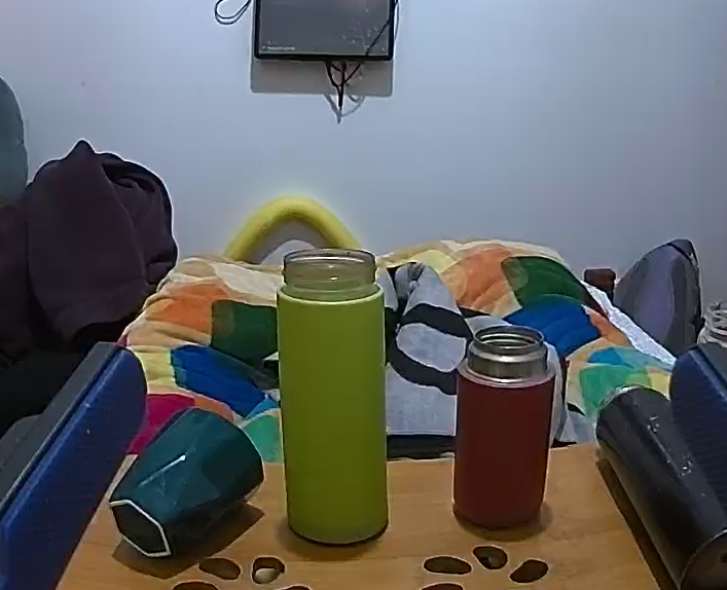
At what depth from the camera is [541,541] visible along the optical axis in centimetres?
37.4

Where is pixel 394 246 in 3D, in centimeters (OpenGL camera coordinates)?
(9.6, 15.2, -196.5)

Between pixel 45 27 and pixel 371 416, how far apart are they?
1.846 m

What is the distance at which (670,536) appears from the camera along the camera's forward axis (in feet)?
1.006

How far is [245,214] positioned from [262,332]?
1.026 m

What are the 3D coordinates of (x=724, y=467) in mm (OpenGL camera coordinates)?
(61, -33, -95)

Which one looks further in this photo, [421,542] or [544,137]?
[544,137]

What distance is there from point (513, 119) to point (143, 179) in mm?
1183

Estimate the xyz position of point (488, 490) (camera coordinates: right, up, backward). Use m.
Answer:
(0.076, -0.127, -0.384)

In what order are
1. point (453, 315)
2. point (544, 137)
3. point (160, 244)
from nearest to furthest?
1. point (453, 315)
2. point (160, 244)
3. point (544, 137)

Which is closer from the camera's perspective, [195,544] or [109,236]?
[195,544]

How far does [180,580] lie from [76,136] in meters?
1.759

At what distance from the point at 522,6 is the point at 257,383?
1472mm

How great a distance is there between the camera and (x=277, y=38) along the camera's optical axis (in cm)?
167.5

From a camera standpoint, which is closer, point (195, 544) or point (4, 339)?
point (195, 544)

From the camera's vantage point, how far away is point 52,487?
0.091 meters

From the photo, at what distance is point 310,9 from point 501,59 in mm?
604

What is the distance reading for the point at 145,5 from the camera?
1.668 meters

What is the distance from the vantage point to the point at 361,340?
1.153 feet

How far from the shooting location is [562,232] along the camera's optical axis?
1.993 metres

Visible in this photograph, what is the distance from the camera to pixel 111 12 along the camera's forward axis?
5.462 ft

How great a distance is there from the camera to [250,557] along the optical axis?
1.200ft

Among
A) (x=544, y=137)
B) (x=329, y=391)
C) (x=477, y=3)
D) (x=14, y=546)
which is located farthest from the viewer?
(x=544, y=137)
